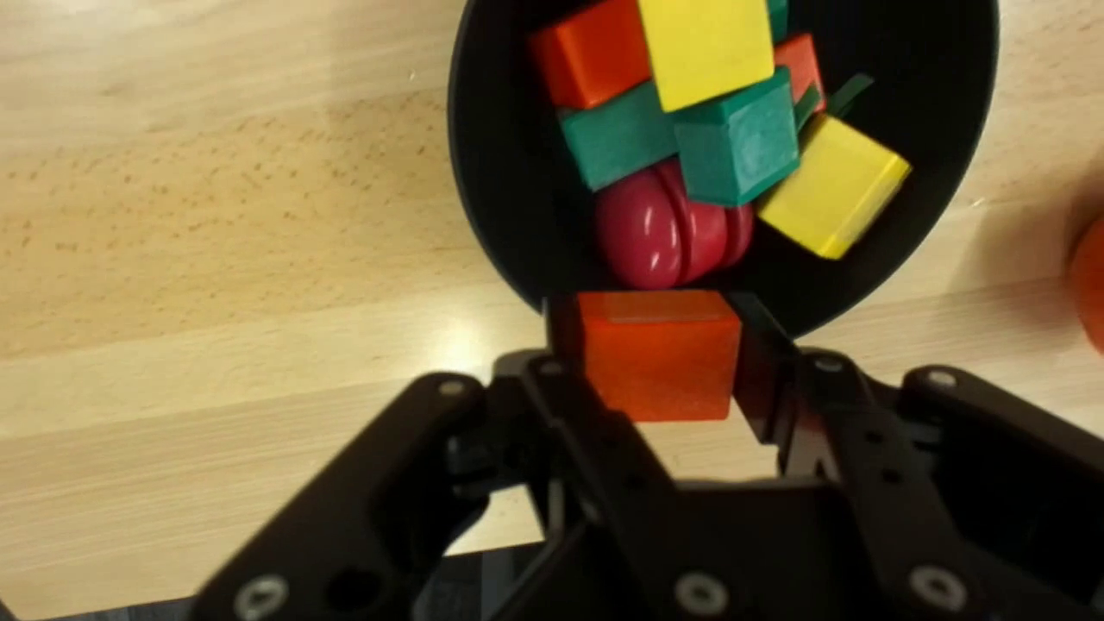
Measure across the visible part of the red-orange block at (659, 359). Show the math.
Actual span ≈ 3.2 cm
Edges: (658, 292), (661, 420)
Apparent span = √((661 - 658)² + (420 - 292)²) = 128 px
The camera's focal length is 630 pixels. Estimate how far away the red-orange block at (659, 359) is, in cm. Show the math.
Depth = focal length · actual span / apparent span = 630 · 3.2 / 128 = 15.8 cm
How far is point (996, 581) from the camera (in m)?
0.077
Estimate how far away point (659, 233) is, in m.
0.227
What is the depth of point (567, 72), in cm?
20.6
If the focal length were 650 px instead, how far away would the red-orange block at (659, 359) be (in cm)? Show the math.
Depth = focal length · actual span / apparent span = 650 · 3.2 / 128 = 16.2 cm
